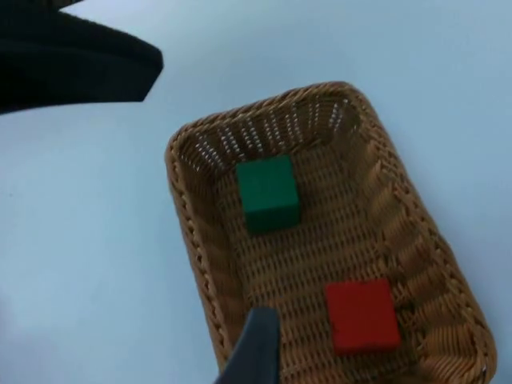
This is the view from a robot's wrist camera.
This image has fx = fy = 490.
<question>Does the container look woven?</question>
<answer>Yes, it has a woven, wicker-like texture.</answer>
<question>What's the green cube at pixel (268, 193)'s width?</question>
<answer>4.8 centimetres</answer>
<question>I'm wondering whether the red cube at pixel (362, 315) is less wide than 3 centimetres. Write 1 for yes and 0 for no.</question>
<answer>0</answer>
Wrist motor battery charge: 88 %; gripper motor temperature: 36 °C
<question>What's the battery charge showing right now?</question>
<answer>88 %</answer>
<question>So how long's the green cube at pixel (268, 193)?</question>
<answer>6.8 centimetres</answer>
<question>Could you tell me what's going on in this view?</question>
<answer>A brown woven basket sits on a pale surface, with a green block and a red block inside it. Dark shapes, probably the gripper's fingers, reach in from the upper left and the bottom edge.</answer>
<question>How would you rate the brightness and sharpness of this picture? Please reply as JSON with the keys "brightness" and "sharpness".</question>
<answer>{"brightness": "somewhat dim", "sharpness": "slightly soft"}</answer>
